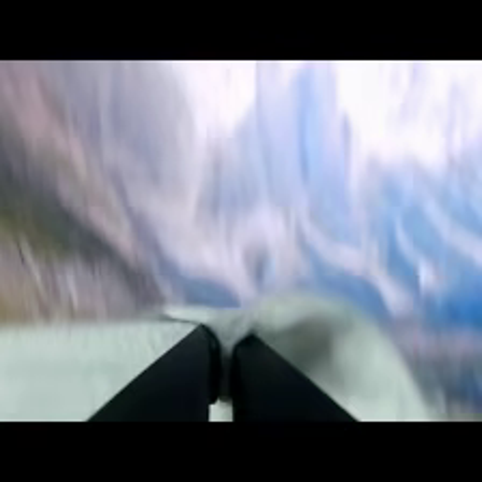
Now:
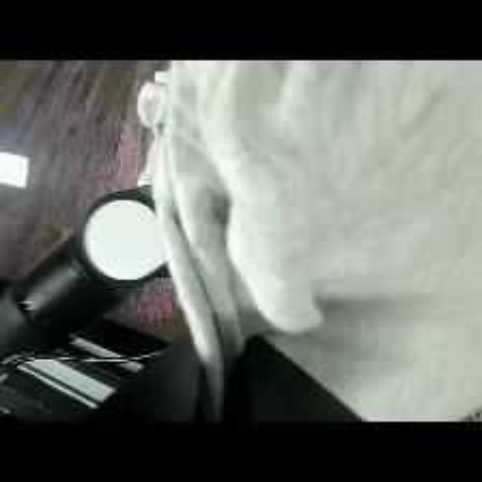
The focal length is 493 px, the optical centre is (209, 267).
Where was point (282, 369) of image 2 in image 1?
on the gripper
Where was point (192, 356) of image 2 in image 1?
on the gripper
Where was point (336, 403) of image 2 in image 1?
on the gripper
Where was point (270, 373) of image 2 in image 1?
on the gripper
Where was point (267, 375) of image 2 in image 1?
on the gripper
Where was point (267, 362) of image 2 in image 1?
on the gripper
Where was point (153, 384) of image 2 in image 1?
on the gripper
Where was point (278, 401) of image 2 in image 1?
on the gripper
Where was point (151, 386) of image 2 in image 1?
on the gripper
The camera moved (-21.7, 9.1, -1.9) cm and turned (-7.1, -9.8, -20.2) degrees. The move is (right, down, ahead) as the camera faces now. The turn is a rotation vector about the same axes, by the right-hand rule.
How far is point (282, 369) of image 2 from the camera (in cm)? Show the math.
Same point in image 1: it moves with the camera, so can't triangulate
Estimated depth: about 12.4 cm
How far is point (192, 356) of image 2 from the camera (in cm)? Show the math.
Same point in image 1: it moves with the camera, so can't triangulate
Estimated depth: about 13.2 cm
